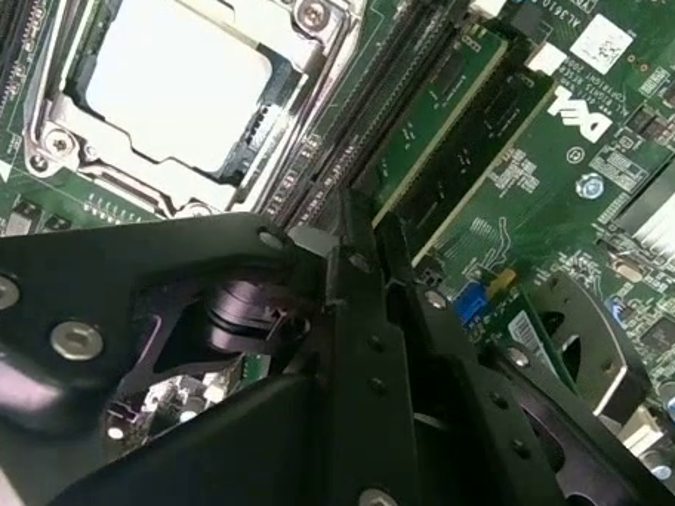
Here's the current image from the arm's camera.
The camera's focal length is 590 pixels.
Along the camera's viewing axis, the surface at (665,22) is 16.0 cm out.
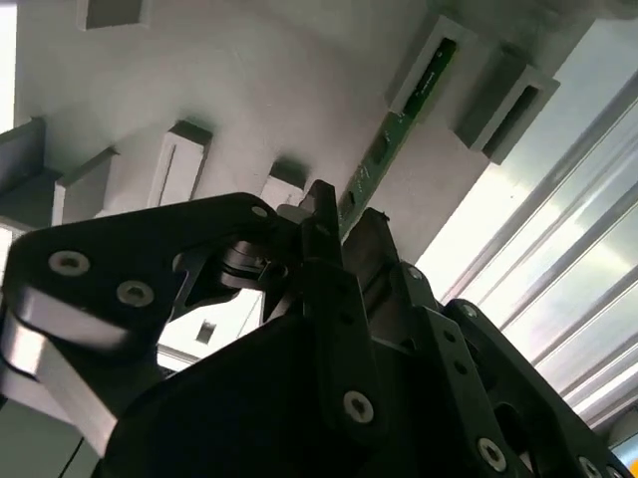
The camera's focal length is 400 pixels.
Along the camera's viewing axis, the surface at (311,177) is 18.6 cm out.
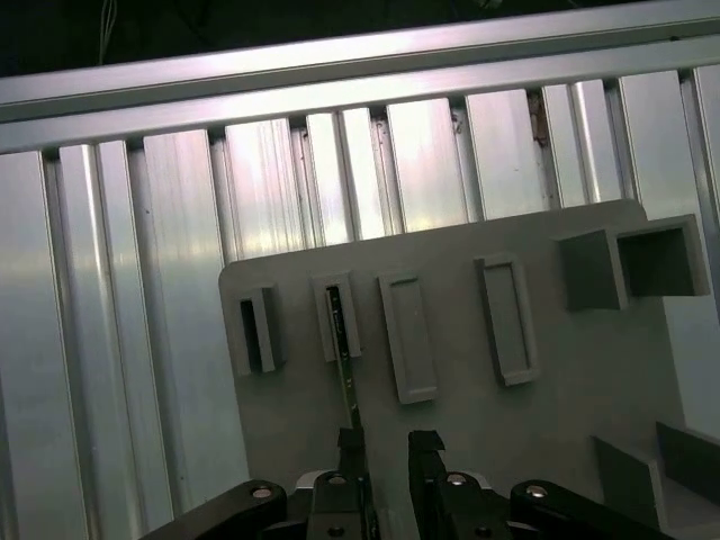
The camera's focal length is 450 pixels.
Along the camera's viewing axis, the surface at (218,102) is 21.6 cm out.
